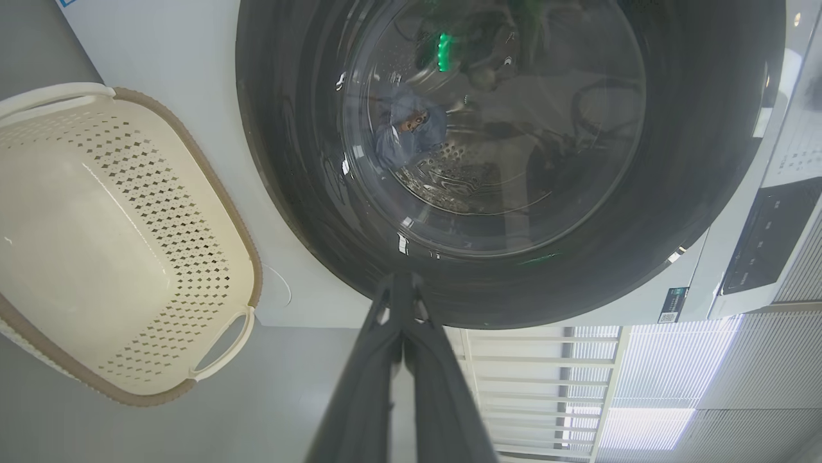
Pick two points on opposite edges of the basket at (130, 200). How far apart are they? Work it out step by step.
Actual size ≈ 29.8 cm
Edges: (130, 90), (130, 404)
Size in the image = 404 - 90 = 314 px
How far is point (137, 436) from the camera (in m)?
0.364
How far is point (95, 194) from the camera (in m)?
0.361
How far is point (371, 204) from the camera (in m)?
0.374
